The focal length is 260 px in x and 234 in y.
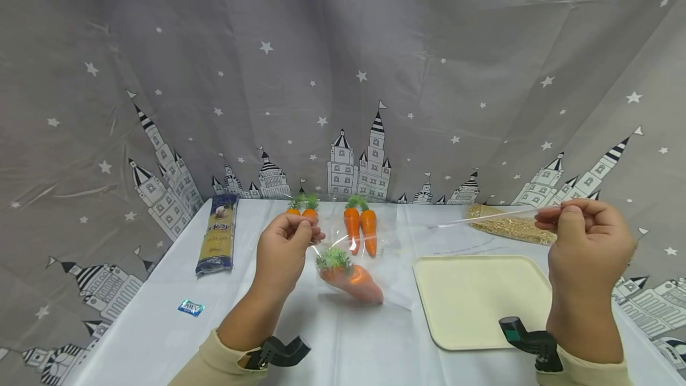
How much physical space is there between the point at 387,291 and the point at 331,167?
0.40 m

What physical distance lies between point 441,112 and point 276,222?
0.44 metres

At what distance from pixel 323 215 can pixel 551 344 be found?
1.771ft

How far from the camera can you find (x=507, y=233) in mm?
686

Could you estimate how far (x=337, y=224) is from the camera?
694mm

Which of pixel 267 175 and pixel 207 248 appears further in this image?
pixel 267 175

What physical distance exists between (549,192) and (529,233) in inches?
6.96

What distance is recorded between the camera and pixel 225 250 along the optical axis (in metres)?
0.59

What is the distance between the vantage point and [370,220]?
2.290 feet

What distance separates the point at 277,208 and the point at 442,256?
0.47 m

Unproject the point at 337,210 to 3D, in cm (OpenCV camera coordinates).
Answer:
(-4.8, 5.4, 72.9)

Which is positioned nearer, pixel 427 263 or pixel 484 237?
pixel 427 263

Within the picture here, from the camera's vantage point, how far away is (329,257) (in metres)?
0.42

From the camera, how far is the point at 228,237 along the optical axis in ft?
2.04

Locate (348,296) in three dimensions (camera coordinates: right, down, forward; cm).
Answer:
(-1.1, 23.8, 53.5)

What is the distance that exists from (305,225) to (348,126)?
14.58 inches

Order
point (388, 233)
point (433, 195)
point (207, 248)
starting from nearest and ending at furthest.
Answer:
1. point (207, 248)
2. point (388, 233)
3. point (433, 195)

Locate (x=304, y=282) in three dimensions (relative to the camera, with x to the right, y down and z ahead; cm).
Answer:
(-10.6, 21.4, 55.4)

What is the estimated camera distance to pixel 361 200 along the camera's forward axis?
759 mm

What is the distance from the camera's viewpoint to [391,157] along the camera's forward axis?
2.211ft

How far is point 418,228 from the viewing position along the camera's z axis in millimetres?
707

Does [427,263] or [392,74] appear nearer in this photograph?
[392,74]

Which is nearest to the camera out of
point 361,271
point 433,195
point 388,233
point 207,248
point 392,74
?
point 361,271
